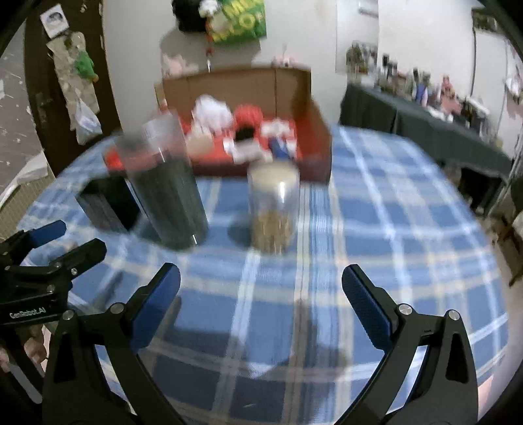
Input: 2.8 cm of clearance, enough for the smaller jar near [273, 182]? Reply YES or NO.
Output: NO
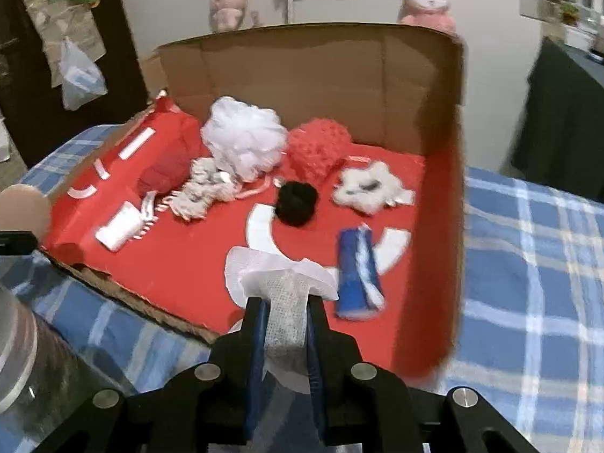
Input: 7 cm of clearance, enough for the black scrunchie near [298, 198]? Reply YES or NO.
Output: YES
